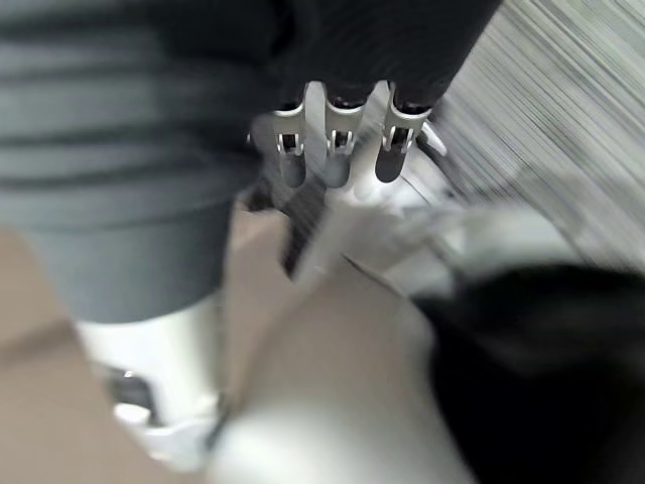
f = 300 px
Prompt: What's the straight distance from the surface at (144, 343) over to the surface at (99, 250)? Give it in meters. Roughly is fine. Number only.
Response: 0.02

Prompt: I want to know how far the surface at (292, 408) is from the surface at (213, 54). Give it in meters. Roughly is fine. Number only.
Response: 0.11

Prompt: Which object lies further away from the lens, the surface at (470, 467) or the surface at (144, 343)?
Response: surface at (470, 467)

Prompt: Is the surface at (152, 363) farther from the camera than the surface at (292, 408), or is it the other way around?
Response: surface at (292, 408)

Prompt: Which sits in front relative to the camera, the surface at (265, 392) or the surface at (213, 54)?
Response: surface at (213, 54)

